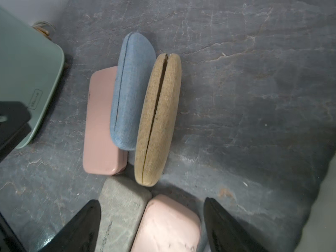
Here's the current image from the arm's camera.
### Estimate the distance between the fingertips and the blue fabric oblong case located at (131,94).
12.4 cm away.

